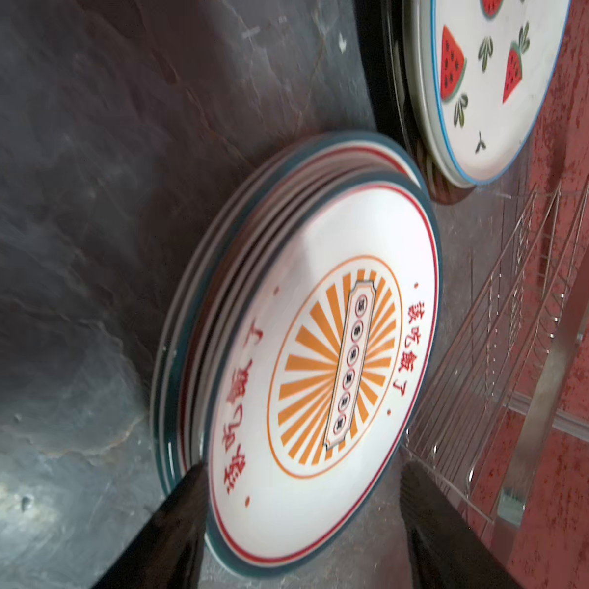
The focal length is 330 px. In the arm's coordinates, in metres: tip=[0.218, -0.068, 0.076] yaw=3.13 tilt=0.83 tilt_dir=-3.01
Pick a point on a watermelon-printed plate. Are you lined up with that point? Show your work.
Watermelon-printed plate: at (486, 47)
Going straight down, the gripper lands at: (235, 421)
Gap right in the picture ≈ 0.212 m
Gap up in the picture ≈ 0.143 m
Picture right, in the arm's axes = (cos(yaw), sin(yaw)) = (cos(3.13), sin(3.13)) = (-1.000, 0.012)
Picture up, in the arm's axes = (-sin(yaw), cos(yaw)) = (-0.012, -1.000)
Move = gap right × picture right + gap up × picture up = 0.212 × (-1.000, 0.012) + 0.143 × (-0.012, -1.000) = (-0.214, -0.140) m
Target = tip + move = (0.218, -0.068) + (-0.214, -0.140) = (0.004, -0.208) m
Distance to move = √((-0.214)² + (-0.140)²) = 0.256 m
Lined up (within 0.02 m)? 0.256 ≥ 0.02, so no
